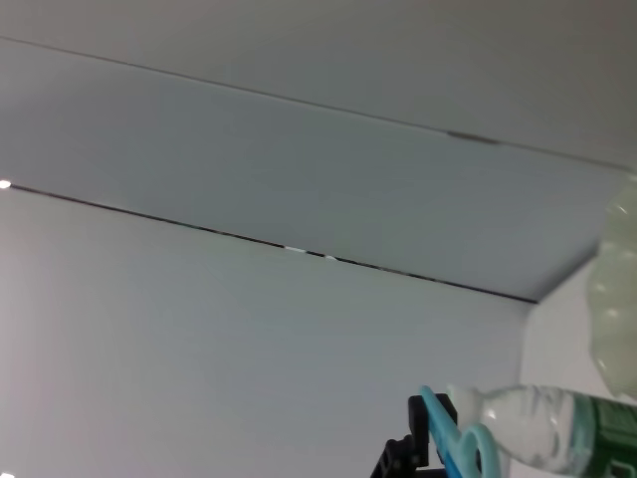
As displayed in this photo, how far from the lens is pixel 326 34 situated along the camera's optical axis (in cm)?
47.1

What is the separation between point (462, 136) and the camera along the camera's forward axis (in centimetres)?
55.7

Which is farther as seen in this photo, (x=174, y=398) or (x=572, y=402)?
(x=174, y=398)

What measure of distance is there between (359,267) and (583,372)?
0.365 metres

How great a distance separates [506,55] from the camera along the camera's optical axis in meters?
0.448

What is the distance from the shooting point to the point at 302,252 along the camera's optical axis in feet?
3.051

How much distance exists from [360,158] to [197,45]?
0.663 ft

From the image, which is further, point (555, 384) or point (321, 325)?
point (321, 325)

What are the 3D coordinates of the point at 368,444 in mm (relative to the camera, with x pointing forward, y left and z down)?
(837, -60, 282)

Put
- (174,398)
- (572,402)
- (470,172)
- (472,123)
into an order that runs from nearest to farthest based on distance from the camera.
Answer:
(572,402) → (472,123) → (470,172) → (174,398)

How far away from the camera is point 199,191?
807 millimetres

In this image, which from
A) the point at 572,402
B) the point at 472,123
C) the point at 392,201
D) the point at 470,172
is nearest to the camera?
the point at 572,402

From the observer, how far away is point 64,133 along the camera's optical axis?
0.736m

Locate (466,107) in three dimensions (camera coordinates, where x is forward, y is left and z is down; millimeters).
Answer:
(514, -120, -113)

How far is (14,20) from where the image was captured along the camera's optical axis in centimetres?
54.5

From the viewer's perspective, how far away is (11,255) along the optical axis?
918 mm

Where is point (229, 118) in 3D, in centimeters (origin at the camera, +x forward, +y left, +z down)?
(61.7, 9.8, -12.5)

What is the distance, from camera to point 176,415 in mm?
838

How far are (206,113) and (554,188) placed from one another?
0.359 meters

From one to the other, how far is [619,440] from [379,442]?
468mm

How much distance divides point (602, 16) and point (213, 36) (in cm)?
29.5

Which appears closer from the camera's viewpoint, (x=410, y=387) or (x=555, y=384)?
(x=555, y=384)

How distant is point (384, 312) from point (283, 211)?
22.7 centimetres
